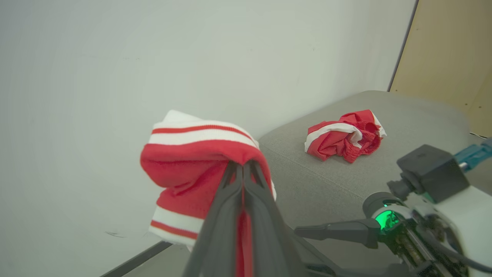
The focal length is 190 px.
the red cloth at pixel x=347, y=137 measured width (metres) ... 0.11
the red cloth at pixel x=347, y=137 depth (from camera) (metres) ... 0.47
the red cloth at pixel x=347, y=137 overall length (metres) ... 0.21
